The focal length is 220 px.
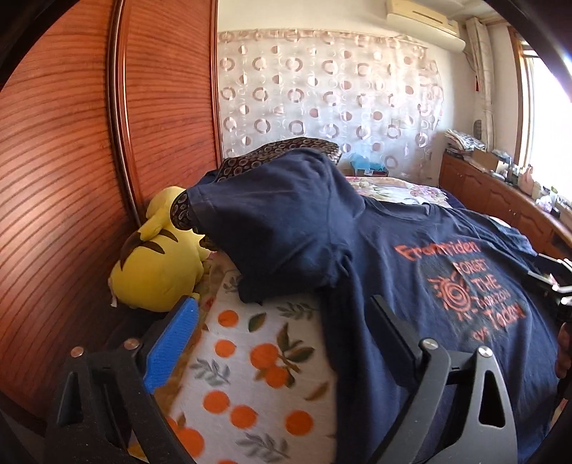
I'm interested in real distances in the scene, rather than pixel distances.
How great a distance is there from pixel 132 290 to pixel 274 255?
38.4cm

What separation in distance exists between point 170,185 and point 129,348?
0.826m

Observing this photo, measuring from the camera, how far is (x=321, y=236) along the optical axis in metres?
0.232

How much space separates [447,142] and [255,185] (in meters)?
2.406

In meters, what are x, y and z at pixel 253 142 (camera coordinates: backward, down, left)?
(-2.017, -0.968, 0.265)

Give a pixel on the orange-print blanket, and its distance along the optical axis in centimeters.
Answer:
(250,357), 17.3 centimeters

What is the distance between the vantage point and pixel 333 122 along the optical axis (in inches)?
71.16

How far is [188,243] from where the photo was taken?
1.736 ft

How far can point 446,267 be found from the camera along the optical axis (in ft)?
0.838

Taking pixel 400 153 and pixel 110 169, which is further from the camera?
pixel 400 153

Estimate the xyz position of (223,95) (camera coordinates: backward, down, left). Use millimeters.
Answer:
(-1764, -1415, 547)

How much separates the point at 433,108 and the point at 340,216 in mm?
2226

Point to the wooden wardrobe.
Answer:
(72,161)

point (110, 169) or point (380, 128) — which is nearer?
point (110, 169)

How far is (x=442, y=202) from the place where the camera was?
1113mm

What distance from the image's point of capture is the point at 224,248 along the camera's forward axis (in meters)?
0.231

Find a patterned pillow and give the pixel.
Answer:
(272,150)

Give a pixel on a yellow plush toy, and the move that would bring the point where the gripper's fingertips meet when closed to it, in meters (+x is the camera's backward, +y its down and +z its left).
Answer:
[157,264], offset (-0.294, 0.018, 0.265)

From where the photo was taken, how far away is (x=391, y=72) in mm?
1405

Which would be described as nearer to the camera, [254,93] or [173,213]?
[173,213]

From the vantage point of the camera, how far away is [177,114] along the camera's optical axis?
28.25 inches
